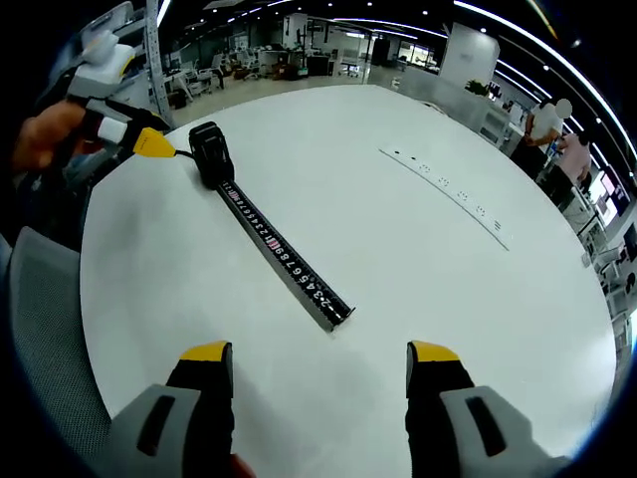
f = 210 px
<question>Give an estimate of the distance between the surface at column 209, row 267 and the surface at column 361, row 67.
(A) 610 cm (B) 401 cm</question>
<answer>A</answer>
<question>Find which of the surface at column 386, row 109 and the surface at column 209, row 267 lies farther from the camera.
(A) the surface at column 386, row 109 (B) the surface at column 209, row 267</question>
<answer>A</answer>
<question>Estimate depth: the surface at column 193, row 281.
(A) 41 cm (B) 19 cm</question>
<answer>B</answer>
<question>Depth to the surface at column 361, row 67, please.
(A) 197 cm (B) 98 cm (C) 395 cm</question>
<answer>C</answer>
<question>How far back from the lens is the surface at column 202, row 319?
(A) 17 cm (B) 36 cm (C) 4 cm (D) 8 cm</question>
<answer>A</answer>
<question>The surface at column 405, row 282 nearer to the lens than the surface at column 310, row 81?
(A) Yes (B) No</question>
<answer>A</answer>
